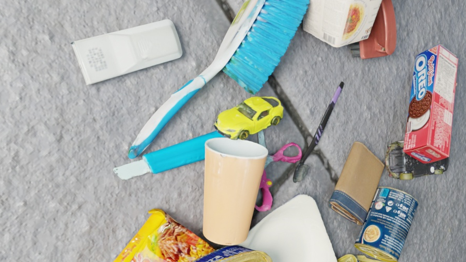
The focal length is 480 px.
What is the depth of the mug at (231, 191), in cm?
60.6
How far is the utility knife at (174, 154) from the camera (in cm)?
60.1
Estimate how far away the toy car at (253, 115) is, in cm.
63.2
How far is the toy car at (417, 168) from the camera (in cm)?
87.3
